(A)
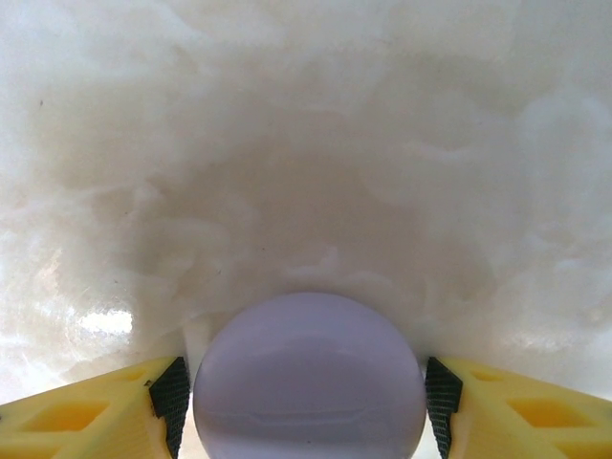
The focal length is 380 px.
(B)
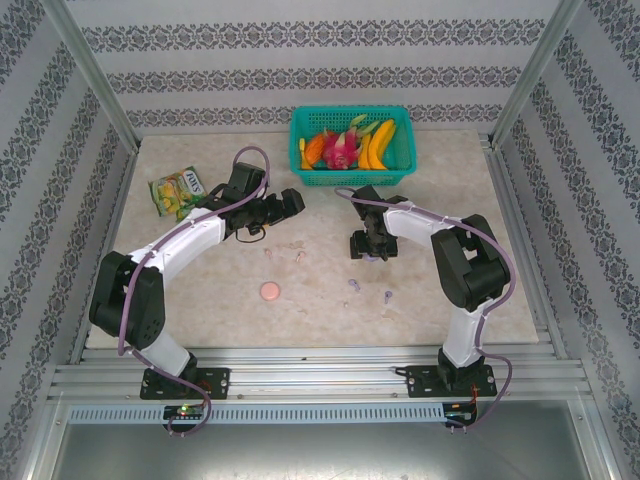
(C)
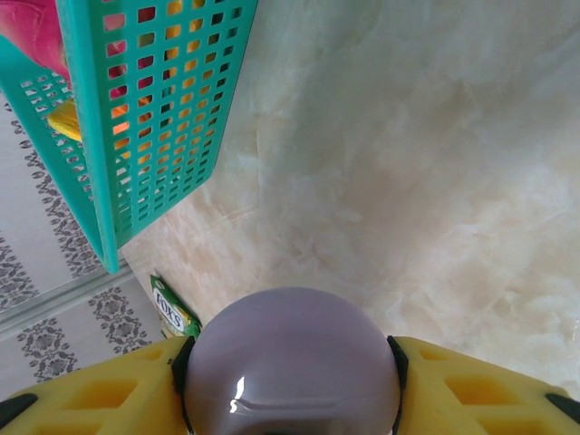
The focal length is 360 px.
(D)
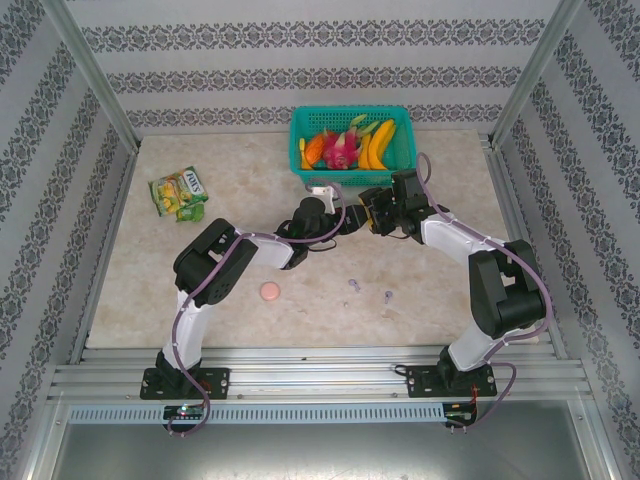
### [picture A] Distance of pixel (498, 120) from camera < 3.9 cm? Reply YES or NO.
NO

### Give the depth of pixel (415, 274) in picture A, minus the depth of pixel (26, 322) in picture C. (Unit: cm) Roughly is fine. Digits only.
-62

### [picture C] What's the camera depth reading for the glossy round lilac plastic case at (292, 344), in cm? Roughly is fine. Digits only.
7

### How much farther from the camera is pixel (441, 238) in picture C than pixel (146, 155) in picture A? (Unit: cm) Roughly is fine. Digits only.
9

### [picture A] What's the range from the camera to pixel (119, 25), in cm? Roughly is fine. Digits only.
7

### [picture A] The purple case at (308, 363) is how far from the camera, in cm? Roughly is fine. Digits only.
7

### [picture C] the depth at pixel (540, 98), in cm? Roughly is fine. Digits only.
11

